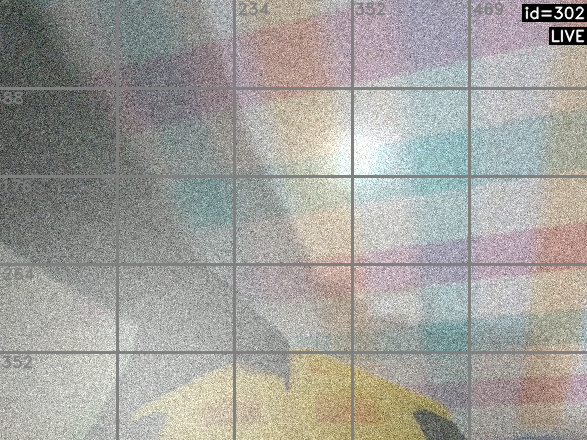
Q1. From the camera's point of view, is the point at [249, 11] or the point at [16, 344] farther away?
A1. It would be the point at [16, 344].

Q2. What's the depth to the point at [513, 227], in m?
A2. 0.581 m.

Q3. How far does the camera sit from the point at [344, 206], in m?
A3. Looks like 0.587 m.

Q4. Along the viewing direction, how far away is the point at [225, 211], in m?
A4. The depth is 0.610 m.

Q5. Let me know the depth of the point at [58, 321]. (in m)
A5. The depth is 0.644 m.

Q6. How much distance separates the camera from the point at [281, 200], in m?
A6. That's 0.591 m.

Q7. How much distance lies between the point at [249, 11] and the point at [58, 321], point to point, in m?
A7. Roughly 0.568 m.

